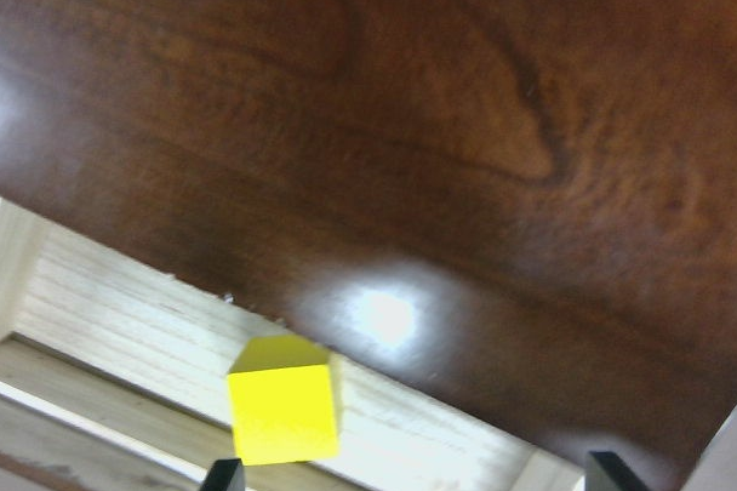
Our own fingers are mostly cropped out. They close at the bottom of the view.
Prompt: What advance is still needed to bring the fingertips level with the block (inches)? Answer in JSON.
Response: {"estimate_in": 4.4}

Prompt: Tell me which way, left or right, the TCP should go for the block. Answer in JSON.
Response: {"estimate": "left"}

